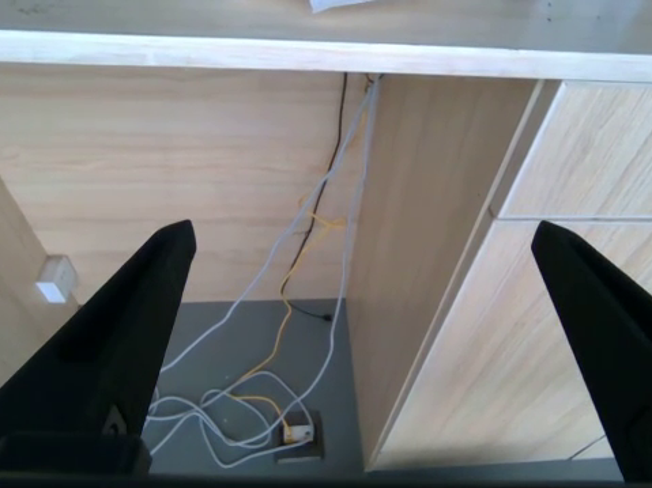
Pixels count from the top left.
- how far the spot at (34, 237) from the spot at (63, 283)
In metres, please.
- approx. 0.125 m
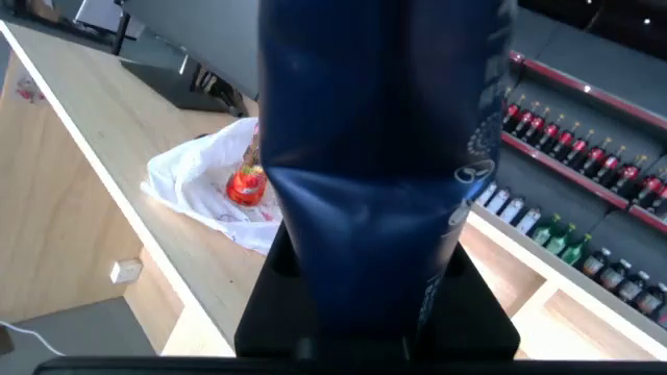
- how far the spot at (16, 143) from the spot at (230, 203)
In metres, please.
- approx. 0.700 m
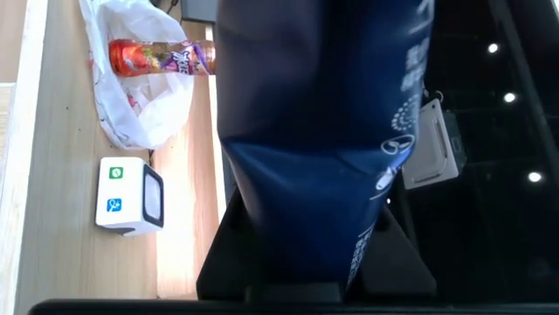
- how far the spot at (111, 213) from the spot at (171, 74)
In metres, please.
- approx. 0.367 m
